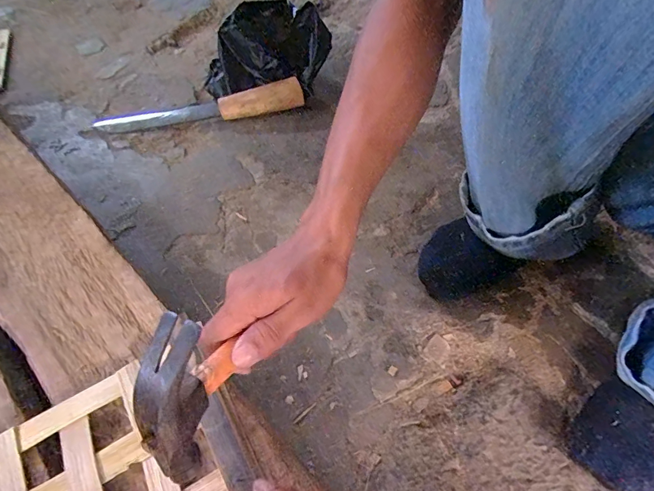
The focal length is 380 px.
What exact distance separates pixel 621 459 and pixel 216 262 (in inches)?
17.45

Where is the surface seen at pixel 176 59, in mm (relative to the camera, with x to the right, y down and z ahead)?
(-277, -342, 709)

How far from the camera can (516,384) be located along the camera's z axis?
0.378 metres

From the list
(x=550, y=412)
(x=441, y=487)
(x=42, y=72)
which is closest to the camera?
(x=441, y=487)

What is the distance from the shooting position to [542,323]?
1.357ft

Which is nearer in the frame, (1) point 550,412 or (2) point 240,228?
(1) point 550,412

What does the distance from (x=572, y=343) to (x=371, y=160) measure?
29.6 cm

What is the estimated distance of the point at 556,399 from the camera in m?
0.372

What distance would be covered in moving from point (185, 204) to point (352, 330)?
0.276 metres

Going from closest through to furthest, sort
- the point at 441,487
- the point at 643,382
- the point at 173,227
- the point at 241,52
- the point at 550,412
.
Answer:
the point at 643,382 → the point at 441,487 → the point at 550,412 → the point at 173,227 → the point at 241,52

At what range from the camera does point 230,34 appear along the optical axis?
57.7 centimetres

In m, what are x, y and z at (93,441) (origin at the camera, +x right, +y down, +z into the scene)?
(-0.183, 0.154, 0.303)

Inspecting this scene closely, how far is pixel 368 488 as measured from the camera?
1.087 ft

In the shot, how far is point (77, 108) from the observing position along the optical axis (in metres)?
0.625

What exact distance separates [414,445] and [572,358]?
0.188 m

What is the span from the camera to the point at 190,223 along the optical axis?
49.3cm

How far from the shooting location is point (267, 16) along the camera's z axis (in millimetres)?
591

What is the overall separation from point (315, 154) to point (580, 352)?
1.320 ft

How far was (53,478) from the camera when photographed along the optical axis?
291mm

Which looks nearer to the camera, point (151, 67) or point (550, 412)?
point (550, 412)

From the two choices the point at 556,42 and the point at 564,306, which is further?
the point at 564,306

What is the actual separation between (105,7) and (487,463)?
1.048 meters

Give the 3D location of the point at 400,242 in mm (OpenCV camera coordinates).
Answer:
(91, -4, 475)
